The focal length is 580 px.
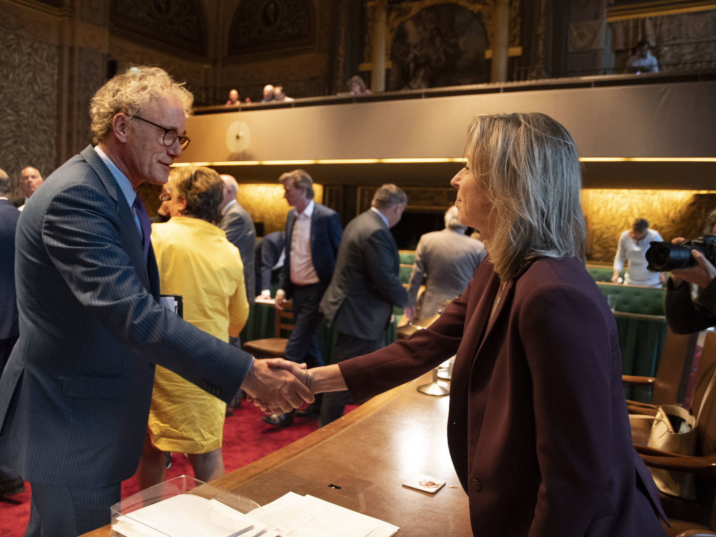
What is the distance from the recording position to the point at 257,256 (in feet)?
22.5

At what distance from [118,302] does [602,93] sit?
7826 mm

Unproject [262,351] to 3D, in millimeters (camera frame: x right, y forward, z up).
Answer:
(-778, 4680, -673)

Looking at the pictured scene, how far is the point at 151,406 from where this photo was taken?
7.64 ft

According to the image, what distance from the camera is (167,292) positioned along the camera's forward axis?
2.38 m

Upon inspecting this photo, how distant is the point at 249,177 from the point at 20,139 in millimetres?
4386

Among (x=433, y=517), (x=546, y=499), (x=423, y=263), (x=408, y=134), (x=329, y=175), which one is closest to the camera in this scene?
(x=546, y=499)

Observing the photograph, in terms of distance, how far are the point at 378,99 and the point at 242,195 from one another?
600 centimetres

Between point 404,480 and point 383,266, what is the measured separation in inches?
92.0

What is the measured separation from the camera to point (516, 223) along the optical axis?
3.53 feet

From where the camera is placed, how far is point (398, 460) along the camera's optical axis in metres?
1.63

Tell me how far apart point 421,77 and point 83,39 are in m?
6.87

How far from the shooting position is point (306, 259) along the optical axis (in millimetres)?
4647

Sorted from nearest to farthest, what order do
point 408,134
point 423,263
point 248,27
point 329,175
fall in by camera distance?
point 423,263 → point 408,134 → point 329,175 → point 248,27

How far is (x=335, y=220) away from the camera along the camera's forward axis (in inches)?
183

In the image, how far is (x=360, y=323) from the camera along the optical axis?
3859 mm

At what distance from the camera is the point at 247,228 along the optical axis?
440 cm

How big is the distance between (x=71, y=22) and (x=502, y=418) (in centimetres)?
1257

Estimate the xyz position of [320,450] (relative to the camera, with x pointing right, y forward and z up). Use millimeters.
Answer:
(-107, 1652, -521)

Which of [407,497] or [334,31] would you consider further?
[334,31]

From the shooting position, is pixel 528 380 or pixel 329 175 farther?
pixel 329 175

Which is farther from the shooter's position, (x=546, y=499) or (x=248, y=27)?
(x=248, y=27)

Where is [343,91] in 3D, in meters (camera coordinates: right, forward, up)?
(-0.31, 12.61, 3.85)
